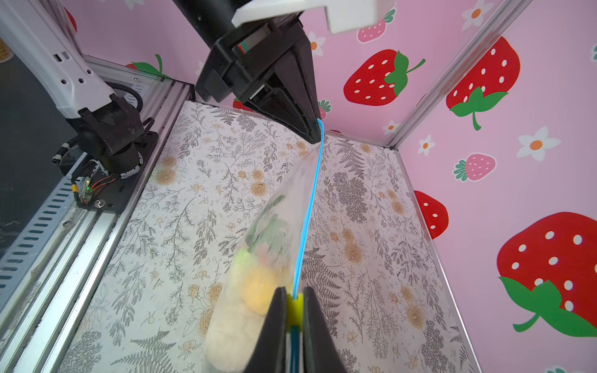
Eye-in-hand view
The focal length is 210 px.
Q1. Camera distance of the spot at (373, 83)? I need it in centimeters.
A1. 64.1 cm

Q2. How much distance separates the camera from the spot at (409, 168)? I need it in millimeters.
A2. 735 mm

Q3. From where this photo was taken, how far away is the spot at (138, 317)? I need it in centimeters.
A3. 32.3 cm

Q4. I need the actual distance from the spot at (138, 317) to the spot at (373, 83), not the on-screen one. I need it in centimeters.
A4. 74.9 cm

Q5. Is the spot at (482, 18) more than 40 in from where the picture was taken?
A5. no

